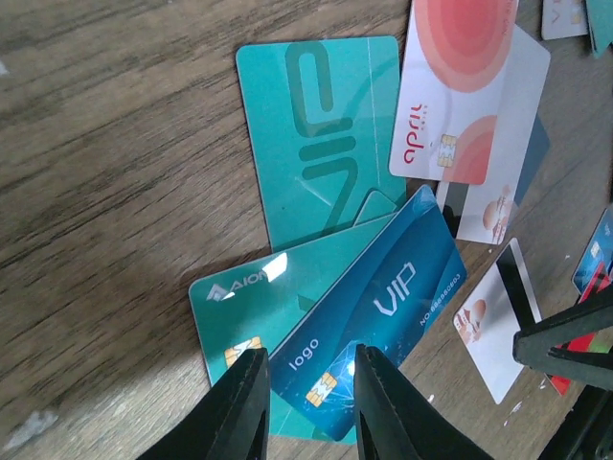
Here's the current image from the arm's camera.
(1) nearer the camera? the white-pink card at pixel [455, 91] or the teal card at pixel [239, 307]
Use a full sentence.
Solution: Measured from the camera, the closer of the white-pink card at pixel [455, 91] and the teal card at pixel [239, 307] is the teal card.
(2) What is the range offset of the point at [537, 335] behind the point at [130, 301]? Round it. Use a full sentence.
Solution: From the camera, the point at [537, 335] is more distant than the point at [130, 301] by 8 centimetres.
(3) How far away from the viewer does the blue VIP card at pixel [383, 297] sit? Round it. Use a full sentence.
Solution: The z-distance from the camera to the blue VIP card at pixel [383, 297] is 13 centimetres.
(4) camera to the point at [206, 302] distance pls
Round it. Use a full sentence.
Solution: The distance from the camera to the point at [206, 302] is 10 centimetres.
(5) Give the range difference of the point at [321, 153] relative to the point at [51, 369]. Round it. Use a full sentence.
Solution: With the point at [51, 369] set to zero depth, the point at [321, 153] sits at 3 centimetres.
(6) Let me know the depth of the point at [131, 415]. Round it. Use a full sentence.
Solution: Measured from the camera, the point at [131, 415] is 9 centimetres away.
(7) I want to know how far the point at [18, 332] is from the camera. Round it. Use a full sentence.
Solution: The point at [18, 332] is at a depth of 8 centimetres.
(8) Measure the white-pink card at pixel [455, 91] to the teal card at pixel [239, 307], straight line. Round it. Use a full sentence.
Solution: The estimated distance from the teal card at pixel [239, 307] to the white-pink card at pixel [455, 91] is 10 centimetres.
